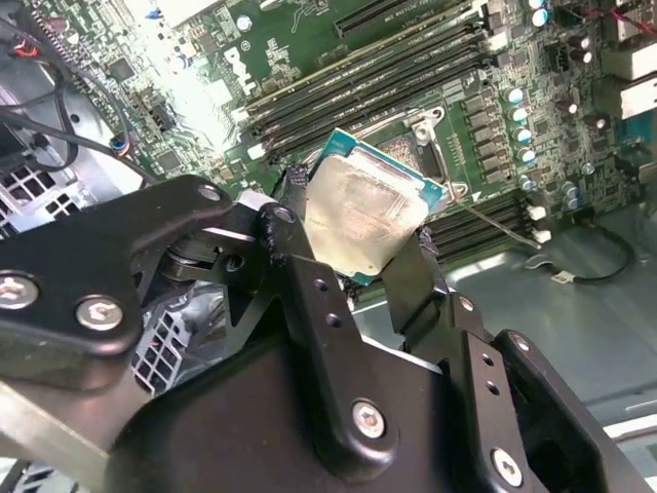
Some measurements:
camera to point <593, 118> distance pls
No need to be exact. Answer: 10 inches.
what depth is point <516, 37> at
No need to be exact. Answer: 9 inches.
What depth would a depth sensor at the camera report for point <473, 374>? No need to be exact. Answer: 3 inches.
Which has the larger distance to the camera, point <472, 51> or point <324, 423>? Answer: Point <472, 51>.
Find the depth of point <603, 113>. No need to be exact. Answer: 10 inches.
